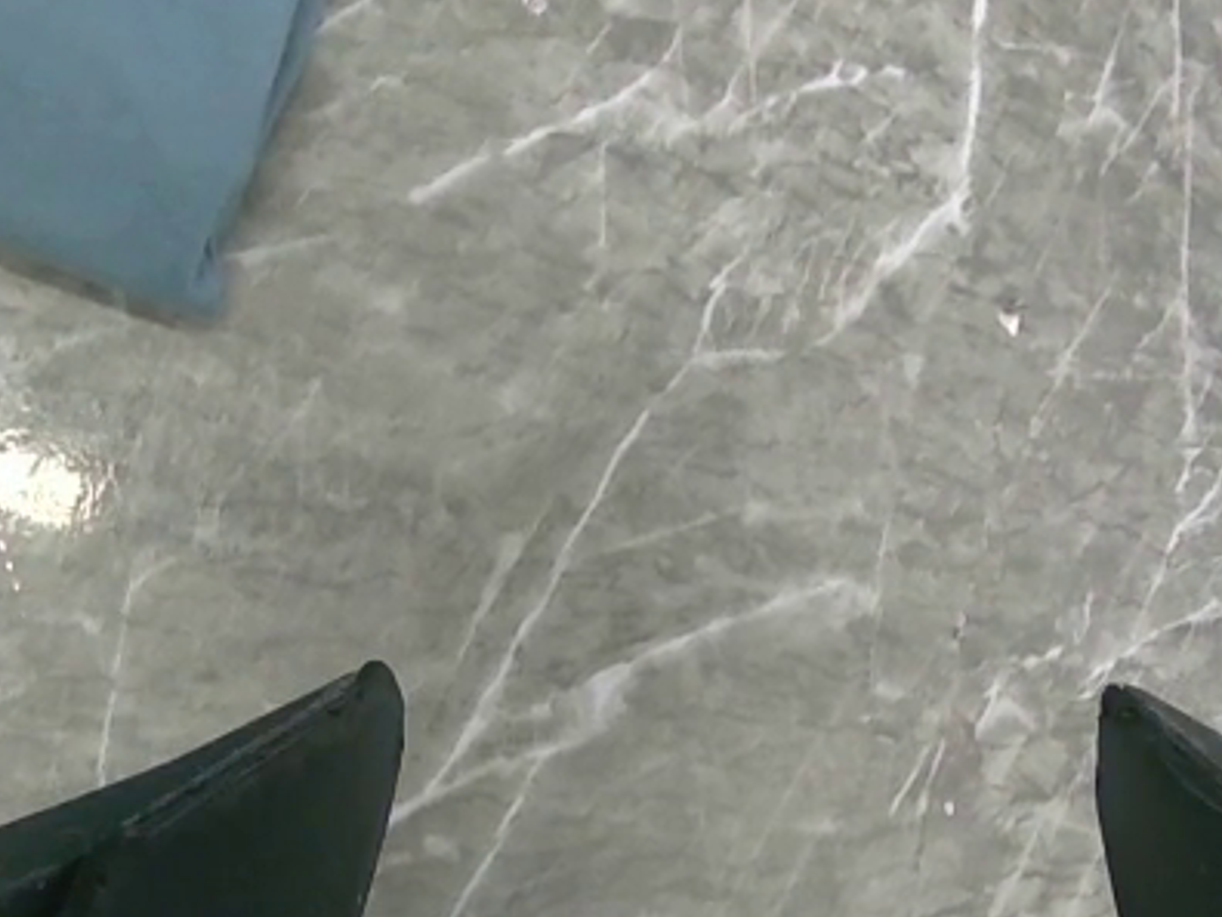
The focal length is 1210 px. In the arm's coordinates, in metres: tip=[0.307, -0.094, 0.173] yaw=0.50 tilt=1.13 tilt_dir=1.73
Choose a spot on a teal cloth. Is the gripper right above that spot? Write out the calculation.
Teal cloth: pixel (66, 7)
Going straight down, the gripper lands at: (372, 710)
Offset right in the image ≈ -0.076 m
Offset up in the image ≈ 0.128 m
Image right, in the arm's axes = (cos(yaw), sin(yaw)) = (cos(0.50), sin(0.50)) = (0.878, 0.479)
Image up, in the arm's axes = (-sin(yaw), cos(yaw)) = (-0.479, 0.878)
Move = offset right × image right + offset up × image up = -0.076 × (0.878, 0.479) + 0.128 × (-0.479, 0.878) = (-0.128, 0.076) m
Goal = tip + move = (0.307, -0.094) + (-0.128, 0.076) = (0.179, -0.018) m
Length of the move = √((-0.128)² + 0.076²) = 0.149 m
Lined up (within 0.02 m)? 0.149 ≥ 0.02, so no
